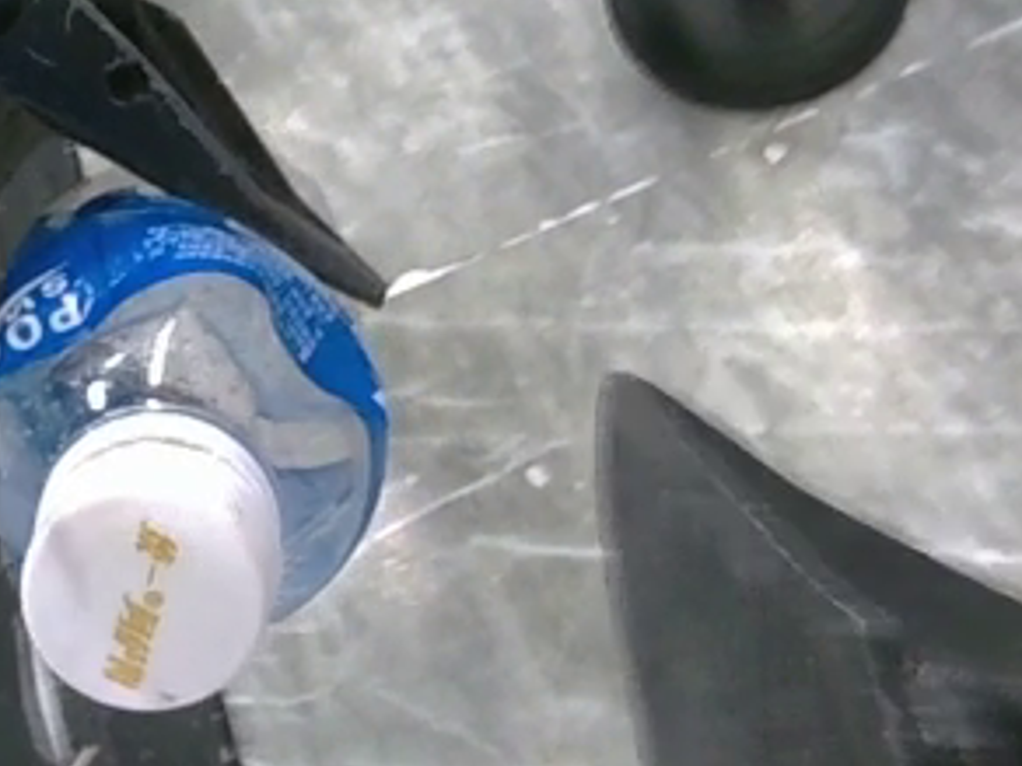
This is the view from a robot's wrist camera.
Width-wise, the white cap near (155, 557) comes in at 2.9 cm.
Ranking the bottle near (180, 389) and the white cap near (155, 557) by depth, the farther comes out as the bottle.
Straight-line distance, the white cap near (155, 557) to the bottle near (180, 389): 2.9 cm.
